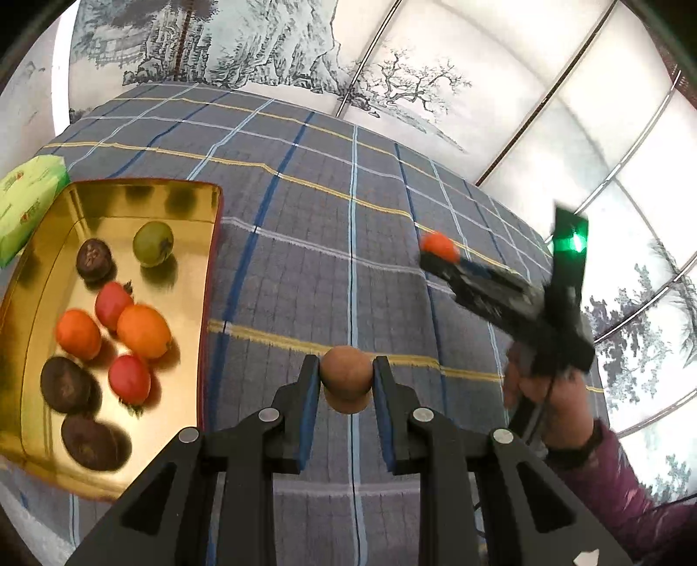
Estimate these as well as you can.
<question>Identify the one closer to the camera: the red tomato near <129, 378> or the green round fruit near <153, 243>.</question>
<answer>the red tomato</answer>
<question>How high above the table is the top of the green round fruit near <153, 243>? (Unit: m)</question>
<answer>0.034 m</answer>
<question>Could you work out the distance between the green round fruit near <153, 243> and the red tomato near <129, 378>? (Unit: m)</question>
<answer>0.103 m</answer>
